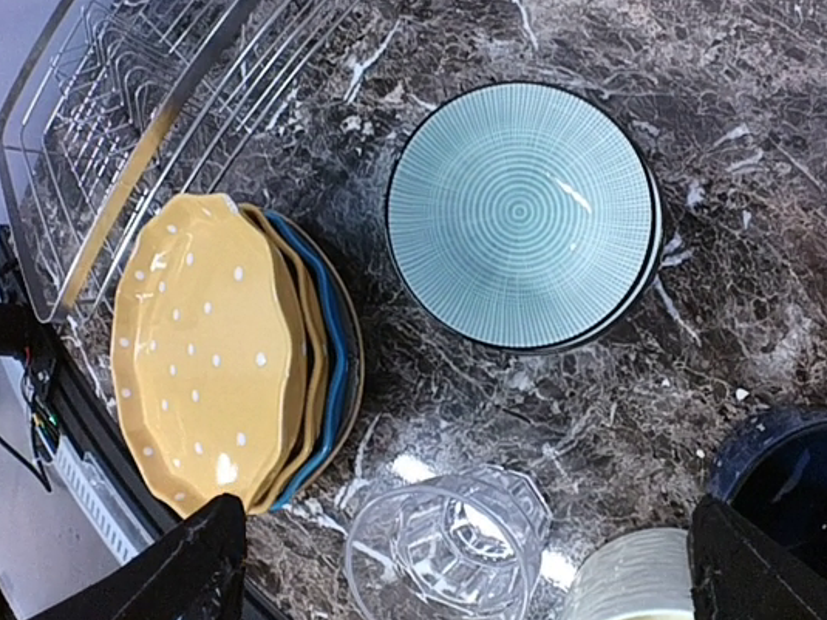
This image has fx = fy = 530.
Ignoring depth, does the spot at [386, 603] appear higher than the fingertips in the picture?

no

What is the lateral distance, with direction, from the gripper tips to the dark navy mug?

18.1 centimeters to the right

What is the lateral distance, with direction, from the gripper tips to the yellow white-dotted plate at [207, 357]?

15.1 centimeters to the left

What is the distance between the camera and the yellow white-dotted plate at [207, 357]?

27.9 centimeters

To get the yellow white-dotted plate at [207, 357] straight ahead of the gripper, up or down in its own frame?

down

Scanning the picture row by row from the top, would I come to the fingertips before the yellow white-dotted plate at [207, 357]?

no

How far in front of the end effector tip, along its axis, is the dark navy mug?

8.2 centimeters

